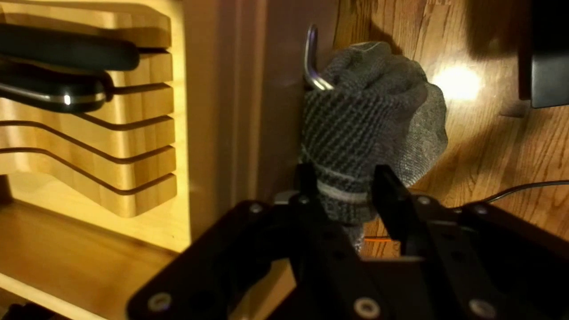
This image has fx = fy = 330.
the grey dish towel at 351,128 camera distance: 18.0 cm
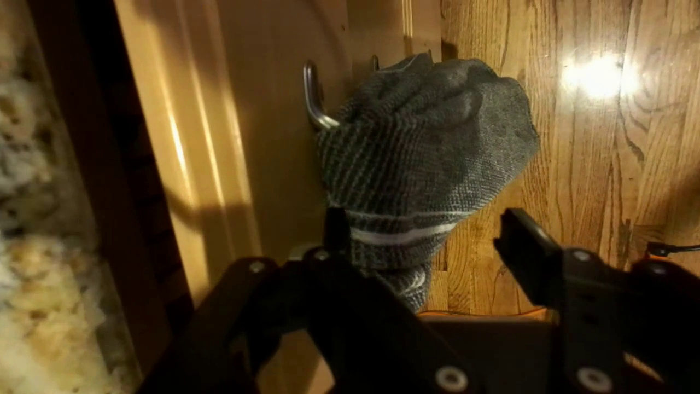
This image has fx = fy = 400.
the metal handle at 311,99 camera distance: 17.1 cm
